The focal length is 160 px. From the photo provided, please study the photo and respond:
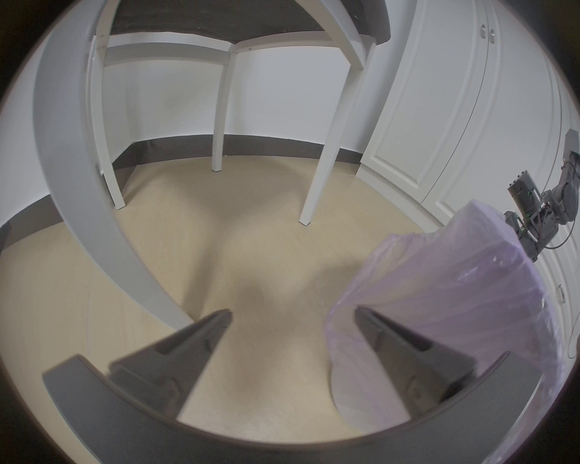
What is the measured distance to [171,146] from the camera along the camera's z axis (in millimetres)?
462

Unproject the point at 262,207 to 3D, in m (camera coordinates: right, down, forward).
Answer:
(-0.071, -0.067, 0.404)

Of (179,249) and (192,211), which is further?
(192,211)

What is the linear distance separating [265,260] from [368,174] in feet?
2.548

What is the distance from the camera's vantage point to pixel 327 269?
0.310 meters

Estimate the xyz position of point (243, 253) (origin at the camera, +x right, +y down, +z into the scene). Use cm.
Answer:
(-8.6, 3.9, 28.8)

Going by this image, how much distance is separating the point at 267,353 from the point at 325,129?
38.71 inches

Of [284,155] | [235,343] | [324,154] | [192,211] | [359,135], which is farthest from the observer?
[359,135]

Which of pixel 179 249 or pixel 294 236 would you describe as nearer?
pixel 179 249

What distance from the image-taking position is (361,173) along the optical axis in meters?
0.814

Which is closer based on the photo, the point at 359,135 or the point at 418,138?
the point at 418,138

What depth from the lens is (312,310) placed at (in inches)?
9.47

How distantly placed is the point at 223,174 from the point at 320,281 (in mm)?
455

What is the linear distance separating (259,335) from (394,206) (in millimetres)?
790

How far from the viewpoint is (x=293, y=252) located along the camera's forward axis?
1.059ft

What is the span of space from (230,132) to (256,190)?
0.339 m

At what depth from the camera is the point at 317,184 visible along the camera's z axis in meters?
0.321

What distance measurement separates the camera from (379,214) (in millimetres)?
565

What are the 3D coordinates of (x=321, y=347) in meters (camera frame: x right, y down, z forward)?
(0.047, 0.169, 0.199)

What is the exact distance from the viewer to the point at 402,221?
58.7 centimetres

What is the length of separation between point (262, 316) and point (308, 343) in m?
0.079

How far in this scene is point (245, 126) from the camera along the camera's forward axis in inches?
22.63

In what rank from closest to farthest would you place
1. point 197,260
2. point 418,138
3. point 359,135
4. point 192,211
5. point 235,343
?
point 235,343 < point 197,260 < point 192,211 < point 418,138 < point 359,135
